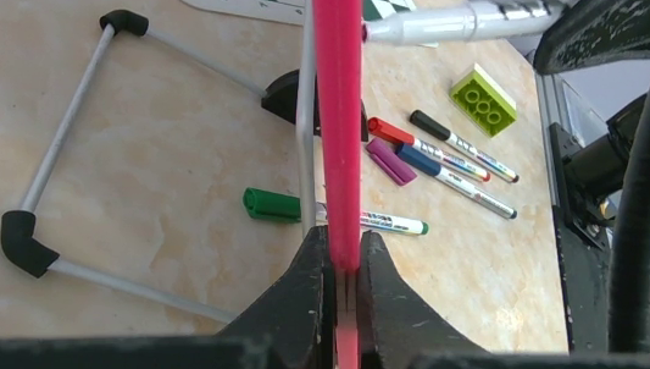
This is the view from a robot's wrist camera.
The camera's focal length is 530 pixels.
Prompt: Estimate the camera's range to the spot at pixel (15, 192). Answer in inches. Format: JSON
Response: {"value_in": 8.2}

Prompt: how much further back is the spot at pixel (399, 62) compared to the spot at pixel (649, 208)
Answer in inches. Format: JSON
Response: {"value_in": 16.1}

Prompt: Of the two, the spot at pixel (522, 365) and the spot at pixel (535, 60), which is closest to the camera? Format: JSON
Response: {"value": "spot at pixel (522, 365)"}

